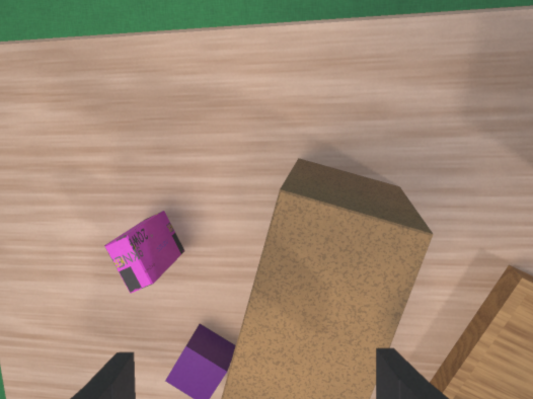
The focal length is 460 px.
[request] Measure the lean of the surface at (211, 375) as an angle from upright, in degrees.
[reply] 90 deg
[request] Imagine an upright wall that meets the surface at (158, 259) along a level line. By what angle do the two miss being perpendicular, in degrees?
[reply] 90 deg
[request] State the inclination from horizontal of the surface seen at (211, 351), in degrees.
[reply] 90 deg
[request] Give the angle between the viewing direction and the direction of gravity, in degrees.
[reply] 15 deg
